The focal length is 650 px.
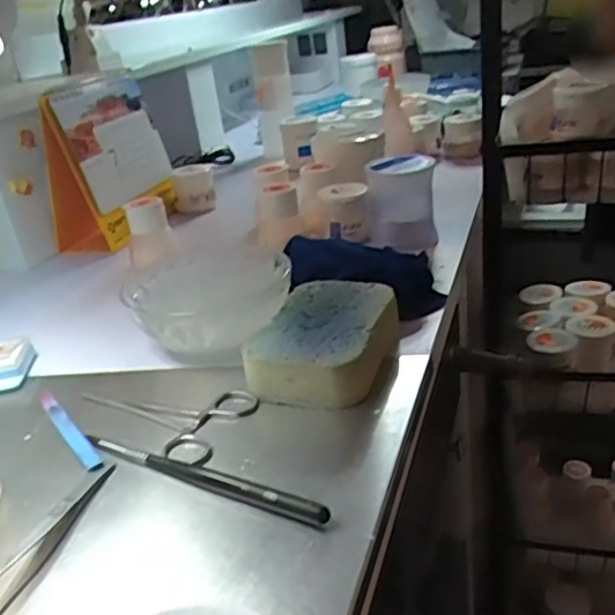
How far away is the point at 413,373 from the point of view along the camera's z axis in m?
0.418

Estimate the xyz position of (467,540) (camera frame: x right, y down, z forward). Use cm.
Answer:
(22.4, 32.5, 90.5)

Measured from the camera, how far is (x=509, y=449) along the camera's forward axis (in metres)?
0.915

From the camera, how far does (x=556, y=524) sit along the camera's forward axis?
93.5 cm

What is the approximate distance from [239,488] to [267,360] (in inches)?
3.48

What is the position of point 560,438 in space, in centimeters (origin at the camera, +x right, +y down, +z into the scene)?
(38.4, 19.9, 98.5)

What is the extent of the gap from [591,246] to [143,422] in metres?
0.850

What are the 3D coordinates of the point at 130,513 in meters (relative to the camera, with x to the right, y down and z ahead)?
(-0.090, 0.105, 0.330)

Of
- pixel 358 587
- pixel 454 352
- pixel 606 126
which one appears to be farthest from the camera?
pixel 606 126

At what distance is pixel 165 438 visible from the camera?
38.2cm

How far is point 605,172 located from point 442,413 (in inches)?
14.30

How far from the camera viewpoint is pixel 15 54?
0.879 metres

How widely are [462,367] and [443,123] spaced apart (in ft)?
1.518

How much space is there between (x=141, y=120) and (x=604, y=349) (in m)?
0.608

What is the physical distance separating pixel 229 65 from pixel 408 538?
1118mm

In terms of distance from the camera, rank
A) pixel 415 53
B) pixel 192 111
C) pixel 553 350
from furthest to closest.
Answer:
pixel 415 53
pixel 192 111
pixel 553 350

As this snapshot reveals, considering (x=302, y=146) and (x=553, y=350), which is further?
(x=302, y=146)

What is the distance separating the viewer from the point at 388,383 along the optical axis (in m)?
0.409

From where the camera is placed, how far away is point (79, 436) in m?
0.387

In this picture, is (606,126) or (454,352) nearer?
(454,352)

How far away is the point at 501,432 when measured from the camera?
2.960 feet

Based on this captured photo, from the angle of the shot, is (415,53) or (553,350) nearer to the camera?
(553,350)

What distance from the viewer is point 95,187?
692 mm
